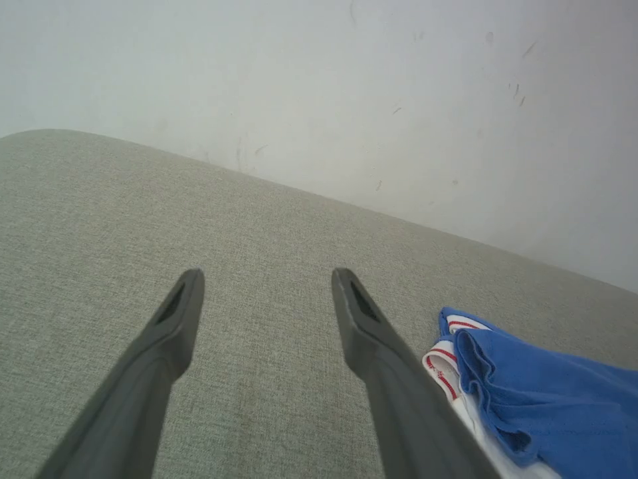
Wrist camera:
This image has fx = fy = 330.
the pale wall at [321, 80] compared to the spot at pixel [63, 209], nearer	the spot at pixel [63, 209]
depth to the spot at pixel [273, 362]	8 in
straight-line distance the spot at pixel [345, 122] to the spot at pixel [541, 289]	15 in
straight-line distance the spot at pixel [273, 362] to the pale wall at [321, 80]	18 in
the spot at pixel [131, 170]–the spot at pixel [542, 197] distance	27 in
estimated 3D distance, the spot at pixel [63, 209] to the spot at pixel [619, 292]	29 in
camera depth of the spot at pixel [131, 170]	14 in
